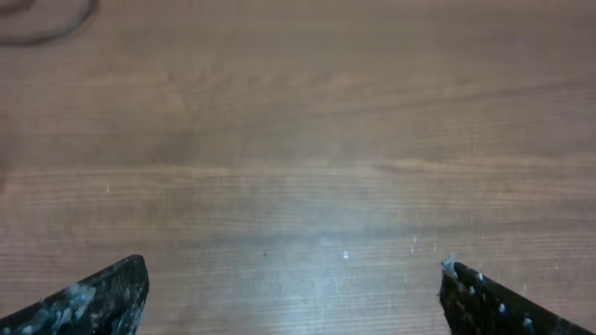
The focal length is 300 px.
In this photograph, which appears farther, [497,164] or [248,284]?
[497,164]

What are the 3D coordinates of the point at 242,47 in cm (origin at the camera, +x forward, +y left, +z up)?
(37.8, 7.1, 15.1)

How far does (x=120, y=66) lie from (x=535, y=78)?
52.4 cm

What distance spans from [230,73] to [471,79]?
1.001 feet

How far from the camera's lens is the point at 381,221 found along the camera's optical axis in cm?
27.2

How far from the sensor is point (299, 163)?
0.970 ft

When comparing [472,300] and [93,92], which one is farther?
[93,92]

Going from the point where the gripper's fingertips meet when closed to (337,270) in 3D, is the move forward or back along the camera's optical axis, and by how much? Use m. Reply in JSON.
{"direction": "forward", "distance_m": 0.151}

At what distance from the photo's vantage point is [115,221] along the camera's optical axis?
9.79 inches

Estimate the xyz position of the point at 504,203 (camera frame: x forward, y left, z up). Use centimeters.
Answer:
(29.4, -20.2, -3.4)

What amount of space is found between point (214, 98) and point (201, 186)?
109mm

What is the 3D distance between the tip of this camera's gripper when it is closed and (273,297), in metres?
0.151

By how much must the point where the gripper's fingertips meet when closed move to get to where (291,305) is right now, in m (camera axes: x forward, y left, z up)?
(0.134, 0.004, -0.071)

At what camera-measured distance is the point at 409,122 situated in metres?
0.338

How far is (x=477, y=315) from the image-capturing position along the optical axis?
7.9 cm

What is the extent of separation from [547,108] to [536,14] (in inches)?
8.94

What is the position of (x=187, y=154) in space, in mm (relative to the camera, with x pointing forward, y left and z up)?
(288, 106, 13)

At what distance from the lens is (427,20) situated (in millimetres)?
450

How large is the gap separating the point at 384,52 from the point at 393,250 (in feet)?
0.873

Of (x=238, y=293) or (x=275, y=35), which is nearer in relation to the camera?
(x=238, y=293)

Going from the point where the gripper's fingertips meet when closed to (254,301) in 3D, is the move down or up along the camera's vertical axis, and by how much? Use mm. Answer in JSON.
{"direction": "down", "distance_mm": 67}

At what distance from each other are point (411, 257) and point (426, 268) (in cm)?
1.5

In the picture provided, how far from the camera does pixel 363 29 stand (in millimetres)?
422

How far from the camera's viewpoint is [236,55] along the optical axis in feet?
1.212

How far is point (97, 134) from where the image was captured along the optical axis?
0.291m

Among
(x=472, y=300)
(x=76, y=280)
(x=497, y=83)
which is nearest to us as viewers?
(x=472, y=300)

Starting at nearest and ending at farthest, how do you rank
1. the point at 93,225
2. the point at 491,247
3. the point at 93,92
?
the point at 93,225 < the point at 491,247 < the point at 93,92
